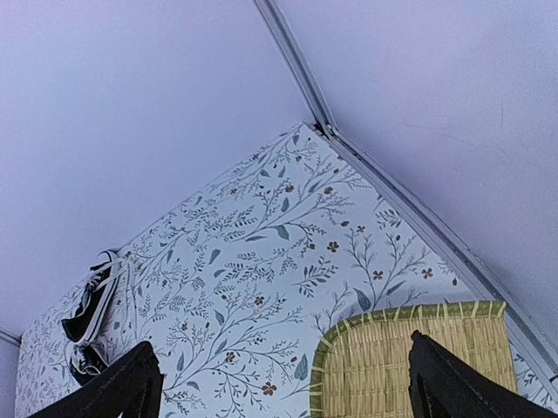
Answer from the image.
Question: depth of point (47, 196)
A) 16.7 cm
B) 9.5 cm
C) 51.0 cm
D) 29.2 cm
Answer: C

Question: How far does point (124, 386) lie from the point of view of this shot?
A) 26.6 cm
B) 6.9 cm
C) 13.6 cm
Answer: B

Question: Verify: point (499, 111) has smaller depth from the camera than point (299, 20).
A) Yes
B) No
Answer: A

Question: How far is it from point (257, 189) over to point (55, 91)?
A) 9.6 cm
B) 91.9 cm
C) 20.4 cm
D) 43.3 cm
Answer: D

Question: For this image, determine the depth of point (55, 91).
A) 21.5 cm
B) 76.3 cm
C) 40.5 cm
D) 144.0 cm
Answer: C

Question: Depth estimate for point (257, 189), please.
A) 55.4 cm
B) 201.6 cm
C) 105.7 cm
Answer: A

